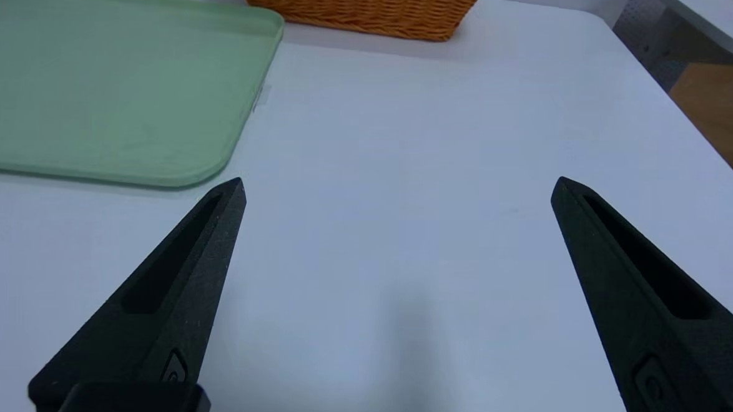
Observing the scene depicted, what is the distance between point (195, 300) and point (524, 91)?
393mm

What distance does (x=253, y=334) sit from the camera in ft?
0.663

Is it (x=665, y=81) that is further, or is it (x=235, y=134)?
(x=665, y=81)

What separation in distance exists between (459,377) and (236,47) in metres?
0.349

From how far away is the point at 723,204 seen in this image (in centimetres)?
31.7

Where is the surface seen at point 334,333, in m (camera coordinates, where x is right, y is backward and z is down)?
(-0.017, -0.208, 0.066)

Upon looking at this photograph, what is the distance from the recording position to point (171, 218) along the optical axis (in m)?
0.244

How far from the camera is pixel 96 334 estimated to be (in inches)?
2.63

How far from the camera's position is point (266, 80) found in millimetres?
361

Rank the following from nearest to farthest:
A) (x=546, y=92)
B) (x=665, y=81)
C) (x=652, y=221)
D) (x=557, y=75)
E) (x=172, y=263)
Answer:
(x=172, y=263)
(x=652, y=221)
(x=546, y=92)
(x=557, y=75)
(x=665, y=81)

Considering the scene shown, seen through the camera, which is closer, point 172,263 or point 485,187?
point 172,263

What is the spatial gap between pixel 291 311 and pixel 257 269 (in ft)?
0.108

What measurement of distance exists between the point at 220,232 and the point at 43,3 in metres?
0.469

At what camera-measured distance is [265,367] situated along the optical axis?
192 millimetres

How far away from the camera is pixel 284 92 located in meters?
0.351

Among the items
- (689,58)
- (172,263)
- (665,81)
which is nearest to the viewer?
(172,263)

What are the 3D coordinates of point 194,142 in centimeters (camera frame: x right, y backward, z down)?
(-12.4, -29.0, -4.6)

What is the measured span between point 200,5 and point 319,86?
184mm

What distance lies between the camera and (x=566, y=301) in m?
0.237

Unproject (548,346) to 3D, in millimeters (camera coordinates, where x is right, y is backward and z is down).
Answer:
(97, -216, 75)

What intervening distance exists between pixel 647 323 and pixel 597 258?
0.021m

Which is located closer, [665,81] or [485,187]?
[485,187]

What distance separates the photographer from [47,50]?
0.349 meters
